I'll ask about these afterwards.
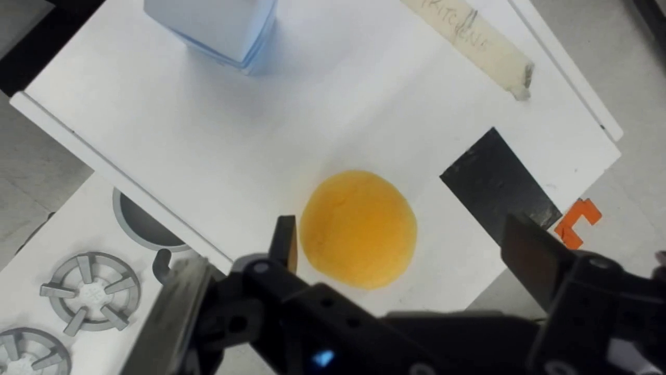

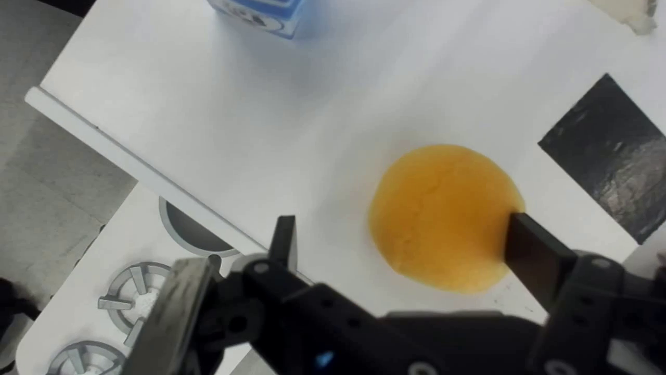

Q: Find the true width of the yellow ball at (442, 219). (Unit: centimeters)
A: Around 5.8 centimetres.
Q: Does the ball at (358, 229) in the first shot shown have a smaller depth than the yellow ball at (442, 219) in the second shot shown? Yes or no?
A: No.
